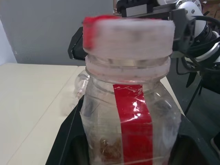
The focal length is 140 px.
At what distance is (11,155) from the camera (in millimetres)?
283

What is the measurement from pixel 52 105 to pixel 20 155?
0.159 meters

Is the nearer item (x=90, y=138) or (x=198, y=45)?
(x=90, y=138)

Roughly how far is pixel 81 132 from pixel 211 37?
289 mm

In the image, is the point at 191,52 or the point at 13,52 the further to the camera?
the point at 13,52

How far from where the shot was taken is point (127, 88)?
0.202ft

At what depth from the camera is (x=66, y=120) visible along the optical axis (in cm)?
6.9

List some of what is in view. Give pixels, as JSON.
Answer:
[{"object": "red label strip", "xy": [135, 127]}]

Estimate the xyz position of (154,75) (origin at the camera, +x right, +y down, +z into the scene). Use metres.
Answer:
(0.020, -0.003, 0.062)

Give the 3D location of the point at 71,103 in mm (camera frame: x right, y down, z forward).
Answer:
(-122, 64, 428)

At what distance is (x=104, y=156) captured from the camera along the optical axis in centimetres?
6.1

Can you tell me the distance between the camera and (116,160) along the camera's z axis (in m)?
0.061

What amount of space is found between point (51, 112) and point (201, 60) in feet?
1.299

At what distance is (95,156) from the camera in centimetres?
6.2

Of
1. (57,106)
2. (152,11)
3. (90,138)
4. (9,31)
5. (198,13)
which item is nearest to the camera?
(90,138)

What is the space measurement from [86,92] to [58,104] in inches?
15.36

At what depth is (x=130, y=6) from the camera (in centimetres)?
13.1

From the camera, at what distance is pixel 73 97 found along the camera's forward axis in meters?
0.453
